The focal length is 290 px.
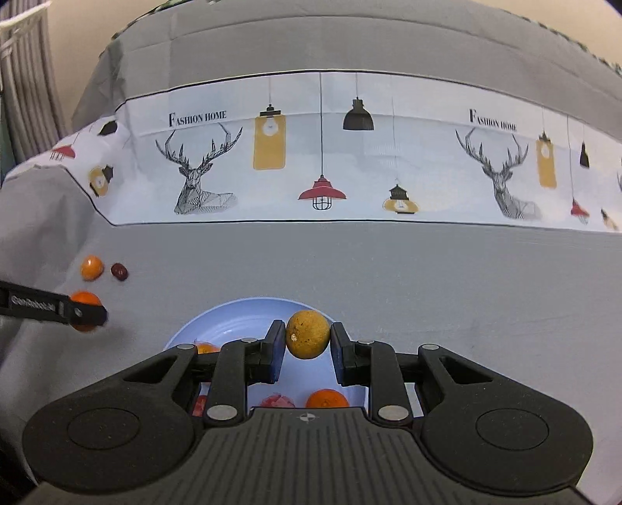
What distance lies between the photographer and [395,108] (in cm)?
48.6

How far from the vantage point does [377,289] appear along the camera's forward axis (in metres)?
0.351

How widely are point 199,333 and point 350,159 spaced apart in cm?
39.8

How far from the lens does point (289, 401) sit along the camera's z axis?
22.3 cm

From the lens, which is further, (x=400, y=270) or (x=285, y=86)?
(x=285, y=86)

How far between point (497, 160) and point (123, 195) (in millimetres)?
799

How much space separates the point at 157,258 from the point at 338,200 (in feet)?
1.034

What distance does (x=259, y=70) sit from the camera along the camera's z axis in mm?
479

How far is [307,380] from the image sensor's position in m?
0.259

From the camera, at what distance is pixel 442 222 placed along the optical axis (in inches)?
17.87

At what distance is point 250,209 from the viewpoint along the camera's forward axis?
1.626ft

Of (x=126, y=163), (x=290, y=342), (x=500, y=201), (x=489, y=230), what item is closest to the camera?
(x=290, y=342)

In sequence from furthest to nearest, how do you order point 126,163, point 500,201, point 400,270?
point 126,163 > point 500,201 > point 400,270

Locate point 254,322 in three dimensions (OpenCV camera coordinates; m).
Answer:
(-0.059, 0.067, 0.307)

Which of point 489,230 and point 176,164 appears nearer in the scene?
point 489,230

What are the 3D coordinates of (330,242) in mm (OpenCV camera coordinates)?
(31, -25, 424)

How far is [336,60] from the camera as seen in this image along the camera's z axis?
0.465m

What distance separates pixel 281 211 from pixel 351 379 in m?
0.415

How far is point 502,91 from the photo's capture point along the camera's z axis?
1.466 ft

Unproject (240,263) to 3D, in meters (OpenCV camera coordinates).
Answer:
(-0.095, 0.004, 0.397)

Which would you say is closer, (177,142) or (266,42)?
(266,42)

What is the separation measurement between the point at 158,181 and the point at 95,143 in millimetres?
180

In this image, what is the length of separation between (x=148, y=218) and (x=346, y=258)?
38.0cm
